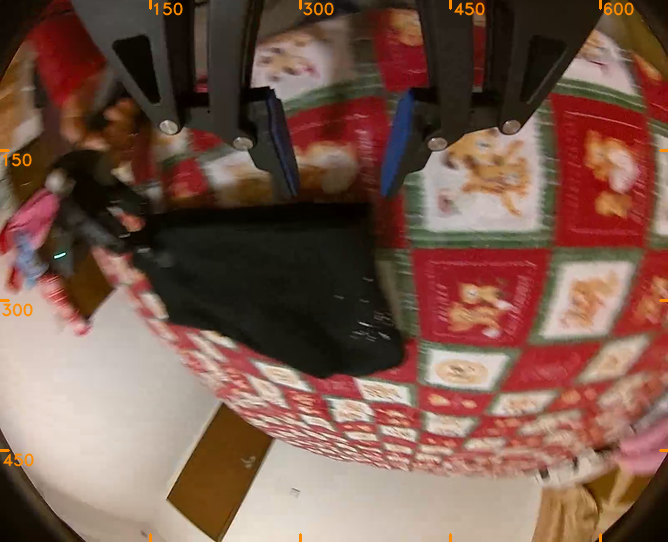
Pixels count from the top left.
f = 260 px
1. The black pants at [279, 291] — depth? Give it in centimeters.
Approx. 17.5 centimeters
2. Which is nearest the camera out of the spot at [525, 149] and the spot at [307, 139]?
The spot at [525, 149]
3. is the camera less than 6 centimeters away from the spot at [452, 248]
No
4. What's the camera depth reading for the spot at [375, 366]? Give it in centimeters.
Approx. 20.4 centimeters
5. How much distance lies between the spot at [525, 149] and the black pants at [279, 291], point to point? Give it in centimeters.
Approx. 17.9 centimeters
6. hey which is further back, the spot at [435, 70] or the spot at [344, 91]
The spot at [344, 91]
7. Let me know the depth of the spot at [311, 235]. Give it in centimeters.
Approx. 13.4 centimeters
